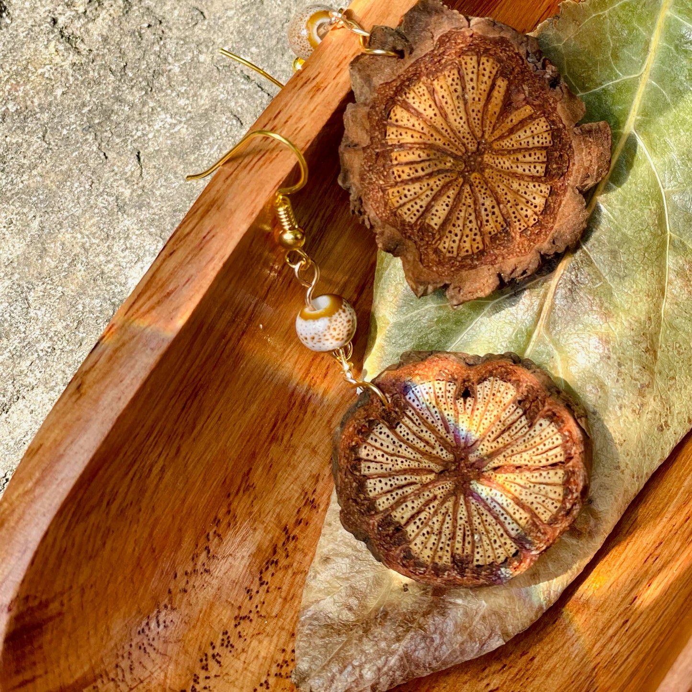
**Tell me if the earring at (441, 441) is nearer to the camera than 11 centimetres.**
No

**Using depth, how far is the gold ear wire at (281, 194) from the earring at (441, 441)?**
3.9 centimetres

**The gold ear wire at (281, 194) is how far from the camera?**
14.9 centimetres

